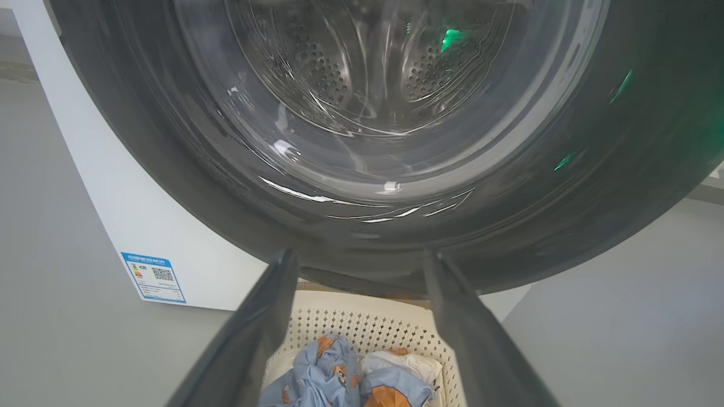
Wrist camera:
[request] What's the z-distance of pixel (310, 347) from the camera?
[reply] It's roughly 420 millimeters from the lens.
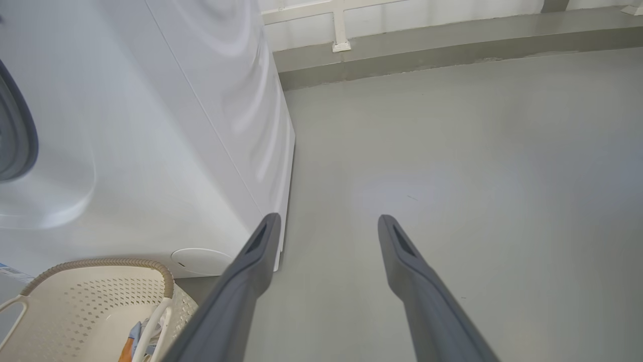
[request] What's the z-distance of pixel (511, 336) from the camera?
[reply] It's roughly 327 millimeters from the lens.
